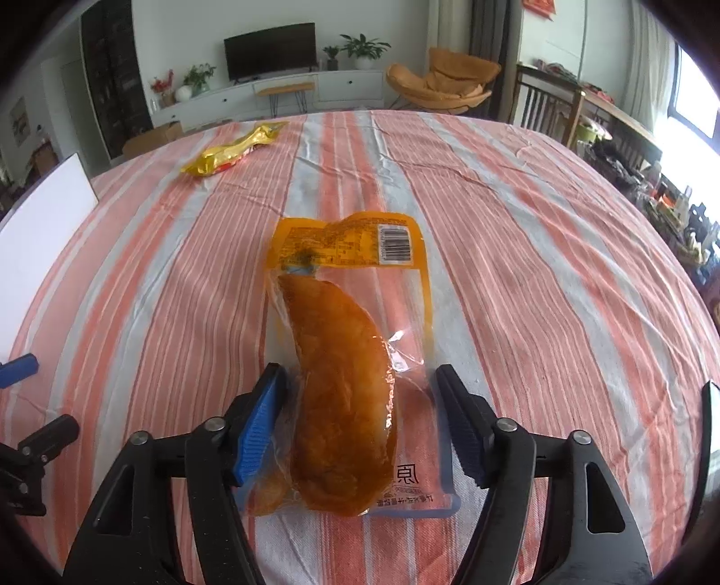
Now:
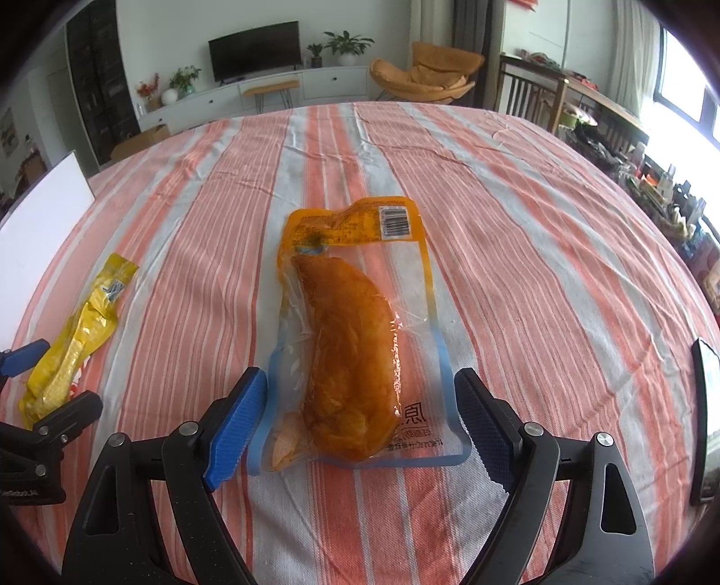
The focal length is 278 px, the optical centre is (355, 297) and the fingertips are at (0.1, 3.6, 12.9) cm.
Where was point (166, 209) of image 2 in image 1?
[169, 223]
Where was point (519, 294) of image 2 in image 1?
[546, 346]
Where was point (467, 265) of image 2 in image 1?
[494, 313]
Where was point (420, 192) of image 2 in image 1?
[444, 221]
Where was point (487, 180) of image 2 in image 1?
[513, 207]
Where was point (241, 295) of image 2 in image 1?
[244, 333]
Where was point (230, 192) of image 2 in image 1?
[237, 208]
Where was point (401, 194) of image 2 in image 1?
[408, 214]
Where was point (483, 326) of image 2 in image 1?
[508, 386]
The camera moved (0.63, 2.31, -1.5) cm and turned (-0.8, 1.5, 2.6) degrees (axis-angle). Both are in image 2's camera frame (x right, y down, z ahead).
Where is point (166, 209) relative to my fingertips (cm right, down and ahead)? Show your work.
Match in image 1: (169, 223)
Lens distortion: too large to triangulate
Estimated depth ≈ 21.7 cm
Right of the camera ≈ -18.5 cm
Down from the camera ≈ -8.7 cm
Offset = (right, down, depth) - fingertips = (-18.5, -8.7, 21.7) - (0.1, 3.6, 12.9) = (-18.6, -12.3, 8.8) cm
Is that point where the fingertips would close? no
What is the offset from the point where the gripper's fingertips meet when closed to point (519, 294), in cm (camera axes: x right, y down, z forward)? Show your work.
Match in image 1: (546, 346)
Lens distortion: too large to triangulate
Estimated depth ≈ 14.7 cm
Right of the camera ≈ 9.9 cm
Down from the camera ≈ -0.2 cm
Offset = (right, down, depth) - fingertips = (9.9, -0.2, 14.7) - (0.1, 3.6, 12.9) = (9.8, -3.8, 1.8) cm
Is that point where the fingertips would close? no
